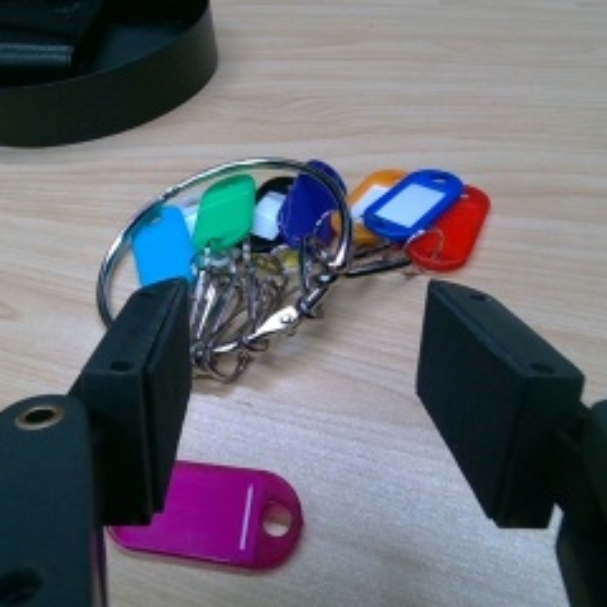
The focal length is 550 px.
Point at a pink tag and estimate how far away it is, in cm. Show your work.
Position in the image: (216, 514)
Opposite edges: (202, 560), (218, 465)
Size in pixels = √((218 - 202)² + (560 - 465)²) = 96 px
Real size ≈ 2.1 cm
Distance from the camera = focal length × real size / size in pixels = 550 × 2.1 / 96 = 12.0 cm
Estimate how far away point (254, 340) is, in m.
0.153
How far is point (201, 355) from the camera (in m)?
0.155
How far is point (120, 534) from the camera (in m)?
0.128
